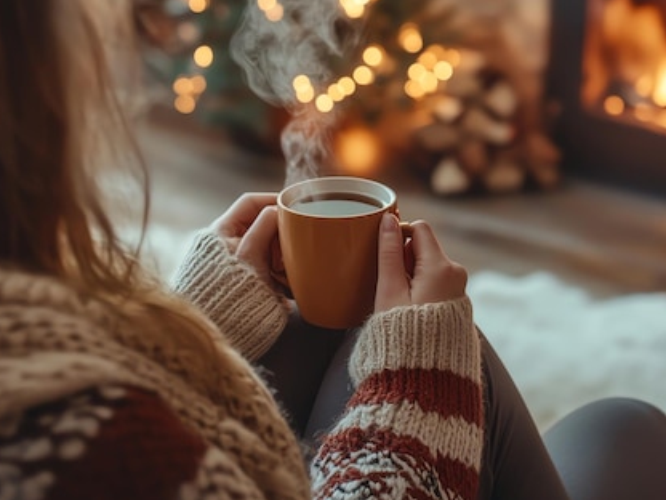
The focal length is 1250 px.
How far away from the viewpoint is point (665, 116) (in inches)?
107

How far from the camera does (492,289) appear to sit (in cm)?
235

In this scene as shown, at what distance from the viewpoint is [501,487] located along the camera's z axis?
1070mm

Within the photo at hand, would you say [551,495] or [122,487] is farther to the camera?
[551,495]

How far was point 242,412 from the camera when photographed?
802 mm

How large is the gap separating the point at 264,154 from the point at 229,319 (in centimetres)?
196

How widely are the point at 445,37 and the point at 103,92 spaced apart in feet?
6.77

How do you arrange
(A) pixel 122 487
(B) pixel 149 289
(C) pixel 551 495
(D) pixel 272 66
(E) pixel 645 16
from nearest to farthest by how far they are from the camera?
(A) pixel 122 487 < (B) pixel 149 289 < (C) pixel 551 495 < (D) pixel 272 66 < (E) pixel 645 16

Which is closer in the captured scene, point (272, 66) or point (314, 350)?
point (314, 350)

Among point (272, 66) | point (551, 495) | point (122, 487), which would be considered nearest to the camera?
point (122, 487)

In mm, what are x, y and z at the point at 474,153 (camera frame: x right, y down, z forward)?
(318, -217, 2786)

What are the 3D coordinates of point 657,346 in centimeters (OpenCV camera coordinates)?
(56, 17, 215)

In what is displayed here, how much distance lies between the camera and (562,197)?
2.78 metres

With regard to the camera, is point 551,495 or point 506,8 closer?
point 551,495

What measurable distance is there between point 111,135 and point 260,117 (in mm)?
2136

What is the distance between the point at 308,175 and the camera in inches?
59.8

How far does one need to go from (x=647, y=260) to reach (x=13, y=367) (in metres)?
1.98

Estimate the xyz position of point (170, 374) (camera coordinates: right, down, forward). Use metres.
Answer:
(-0.10, 0.07, 0.75)

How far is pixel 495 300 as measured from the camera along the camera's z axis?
232cm

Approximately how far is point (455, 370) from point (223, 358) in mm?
252

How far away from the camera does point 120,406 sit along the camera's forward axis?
69 cm

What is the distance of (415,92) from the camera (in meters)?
2.74

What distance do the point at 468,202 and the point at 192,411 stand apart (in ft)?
6.83
